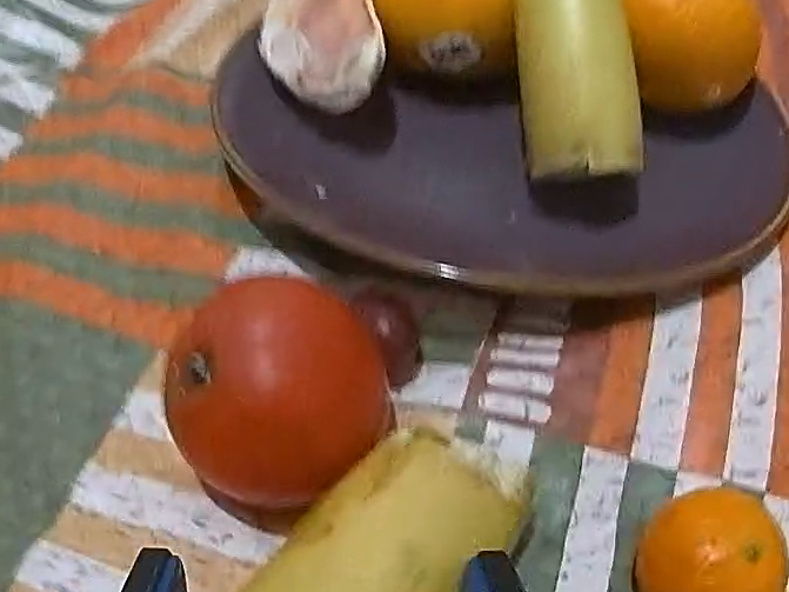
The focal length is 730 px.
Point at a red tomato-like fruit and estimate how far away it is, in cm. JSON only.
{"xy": [275, 393], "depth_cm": 13.9}
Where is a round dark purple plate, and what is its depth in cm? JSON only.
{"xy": [419, 180], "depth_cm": 20.9}
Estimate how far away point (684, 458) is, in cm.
15.4
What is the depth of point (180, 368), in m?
0.148
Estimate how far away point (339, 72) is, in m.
0.196
